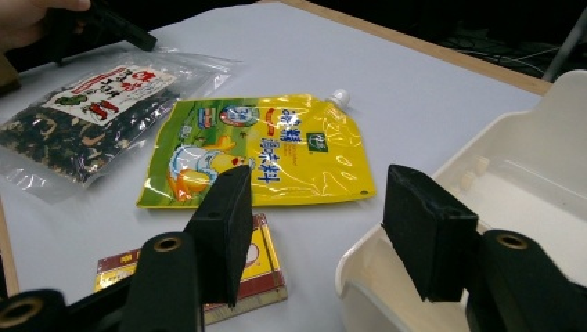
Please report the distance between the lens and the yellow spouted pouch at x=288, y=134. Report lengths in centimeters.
30.8
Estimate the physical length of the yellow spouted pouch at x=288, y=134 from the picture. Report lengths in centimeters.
20.2
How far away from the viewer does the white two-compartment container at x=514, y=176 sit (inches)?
10.2
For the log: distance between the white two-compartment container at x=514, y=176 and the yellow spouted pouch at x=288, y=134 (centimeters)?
20.7
